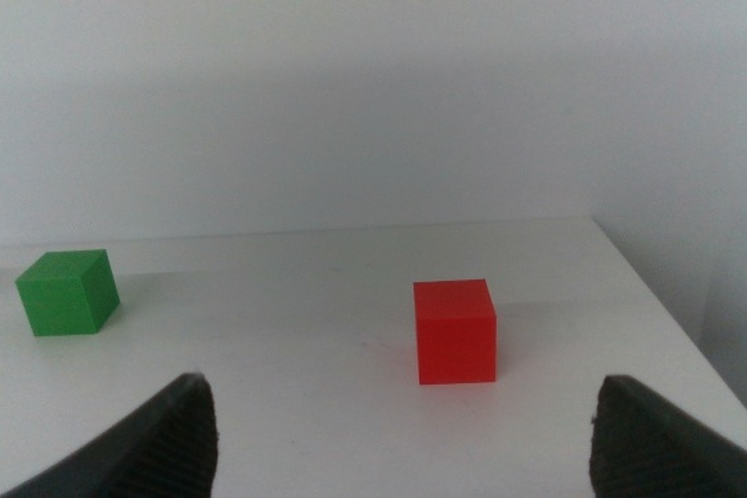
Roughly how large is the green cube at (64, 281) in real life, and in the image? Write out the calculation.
True size ≈ 7.0 cm
Opposite edges: (57, 252), (79, 334)
Apparent size = √((79 - 57)² + (334 - 252)²) = 85 px
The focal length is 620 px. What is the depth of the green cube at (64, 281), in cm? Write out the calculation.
Depth = focal length · true size / apparent size = 620 · 7.0 / 85 = 51.1 cm
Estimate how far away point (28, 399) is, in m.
0.424
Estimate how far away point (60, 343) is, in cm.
48.8
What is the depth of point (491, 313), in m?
0.386
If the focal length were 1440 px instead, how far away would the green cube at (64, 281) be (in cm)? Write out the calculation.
Depth = focal length · true size / apparent size = 1440 · 7.0 / 85 = 118.6 cm
